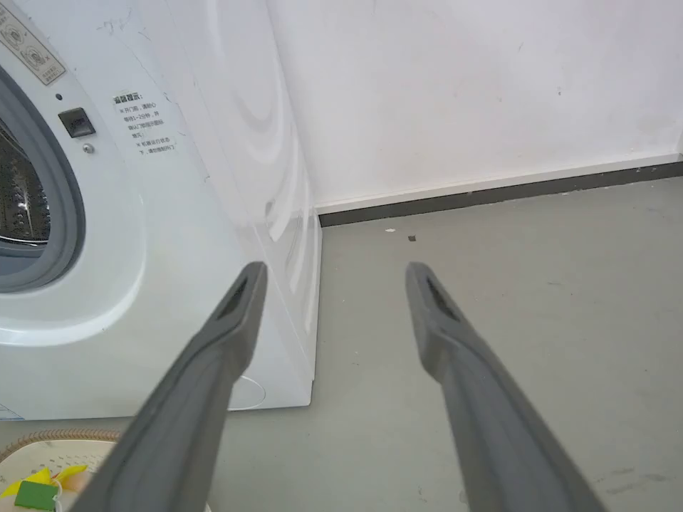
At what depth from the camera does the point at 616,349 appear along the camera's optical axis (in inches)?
21.90

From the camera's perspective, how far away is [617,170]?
82.8 cm

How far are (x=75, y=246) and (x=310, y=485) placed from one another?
0.425m

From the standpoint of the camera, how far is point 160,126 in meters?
0.260

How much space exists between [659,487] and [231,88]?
685 millimetres

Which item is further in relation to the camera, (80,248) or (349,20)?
(349,20)

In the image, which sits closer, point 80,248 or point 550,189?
point 80,248

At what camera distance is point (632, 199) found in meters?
0.811

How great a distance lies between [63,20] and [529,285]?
0.748m

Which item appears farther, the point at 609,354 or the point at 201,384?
the point at 609,354

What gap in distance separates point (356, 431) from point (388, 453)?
0.056 m

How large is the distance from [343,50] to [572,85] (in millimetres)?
478

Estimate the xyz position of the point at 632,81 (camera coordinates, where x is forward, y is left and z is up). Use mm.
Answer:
(720, -605, 363)

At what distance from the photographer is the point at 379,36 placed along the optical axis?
666 millimetres

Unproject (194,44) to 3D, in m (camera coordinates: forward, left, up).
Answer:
(0.293, 0.128, 0.184)

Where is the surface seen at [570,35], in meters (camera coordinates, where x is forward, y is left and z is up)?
(0.668, -0.442, 0.425)

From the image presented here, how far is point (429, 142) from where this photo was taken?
0.794 m

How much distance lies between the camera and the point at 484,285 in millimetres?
701

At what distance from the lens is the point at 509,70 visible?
0.705 meters

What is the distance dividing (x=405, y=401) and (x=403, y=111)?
57.7cm

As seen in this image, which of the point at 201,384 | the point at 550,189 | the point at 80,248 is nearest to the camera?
the point at 201,384

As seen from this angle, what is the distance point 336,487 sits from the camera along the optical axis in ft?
1.557

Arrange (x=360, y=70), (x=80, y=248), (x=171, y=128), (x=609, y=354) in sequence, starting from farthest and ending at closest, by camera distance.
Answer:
(x=360, y=70)
(x=609, y=354)
(x=80, y=248)
(x=171, y=128)
